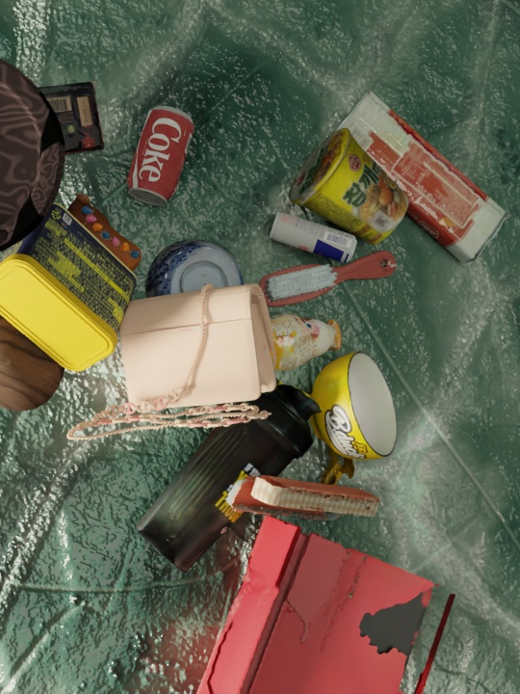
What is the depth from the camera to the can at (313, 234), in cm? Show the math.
Opposite edges: (272, 224), (355, 250)
Physical size across the line of sight ≈ 9.7 cm
Apparent size = √((355 - 272)² + (250 - 224)²) = 87 px
Focal length ≈ 880 px
Depth = focal length · physical size / apparent size = 880 · 9.7 / 87 = 98.1 cm
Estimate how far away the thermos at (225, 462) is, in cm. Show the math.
Opposite edges: (153, 546), (305, 393)
Physical size across the line of sight ≈ 22.8 cm
Apparent size = √((305 - 153)² + (546 - 393)²) = 216 px
Depth = focal length · physical size / apparent size = 880 · 22.8 / 216 = 92.9 cm
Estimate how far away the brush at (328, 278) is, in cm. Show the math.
Opposite edges: (263, 292), (394, 257)
Physical size across the line of sight ≈ 15.4 cm
Apparent size = √((394 - 263)² + (292 - 257)²) = 136 px
Depth = focal length · physical size / apparent size = 880 · 15.4 / 136 = 99.6 cm
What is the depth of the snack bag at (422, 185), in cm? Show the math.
Opposite edges: (348, 116), (488, 242)
Physical size across the line of sight ≈ 22.0 cm
Apparent size = √((488 - 348)² + (242 - 116)²) = 188 px
Depth = focal length · physical size / apparent size = 880 · 22.0 / 188 = 103.0 cm
